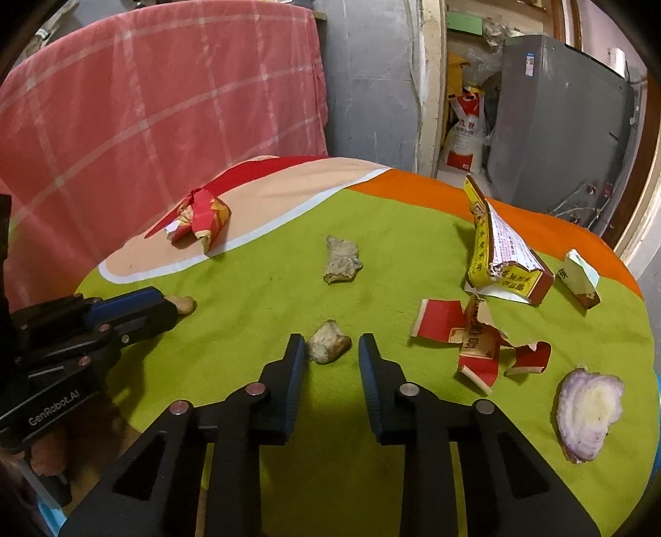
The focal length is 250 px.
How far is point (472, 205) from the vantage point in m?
0.13

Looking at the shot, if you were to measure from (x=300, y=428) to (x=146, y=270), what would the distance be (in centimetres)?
14.6

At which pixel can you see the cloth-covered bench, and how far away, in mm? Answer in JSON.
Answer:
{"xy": [256, 314], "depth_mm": 132}

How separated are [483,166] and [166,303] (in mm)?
1585

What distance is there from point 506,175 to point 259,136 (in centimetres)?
103.5

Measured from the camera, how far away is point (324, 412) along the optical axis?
0.325 ft

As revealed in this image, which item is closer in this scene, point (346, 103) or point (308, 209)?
point (308, 209)

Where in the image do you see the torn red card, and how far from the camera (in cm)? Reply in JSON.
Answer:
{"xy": [479, 343], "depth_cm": 10.7}

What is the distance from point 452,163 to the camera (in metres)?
1.24

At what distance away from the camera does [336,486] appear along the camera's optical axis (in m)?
0.07

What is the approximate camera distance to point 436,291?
0.444 feet

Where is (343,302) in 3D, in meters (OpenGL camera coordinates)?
(0.008, -0.015, -0.141)

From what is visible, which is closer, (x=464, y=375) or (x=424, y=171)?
(x=464, y=375)

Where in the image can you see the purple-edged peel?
(589, 413)

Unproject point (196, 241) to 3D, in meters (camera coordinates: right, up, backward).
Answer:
(-0.097, 0.025, -0.167)

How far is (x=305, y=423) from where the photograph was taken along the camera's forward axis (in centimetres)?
9.6

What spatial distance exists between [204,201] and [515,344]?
212mm

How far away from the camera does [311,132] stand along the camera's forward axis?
1.439 feet

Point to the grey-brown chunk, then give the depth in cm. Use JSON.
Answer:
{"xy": [342, 259], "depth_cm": 15.4}

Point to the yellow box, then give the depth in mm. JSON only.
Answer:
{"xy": [504, 264], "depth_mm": 106}

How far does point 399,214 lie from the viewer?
0.17 m

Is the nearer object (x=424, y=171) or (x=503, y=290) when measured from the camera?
(x=503, y=290)
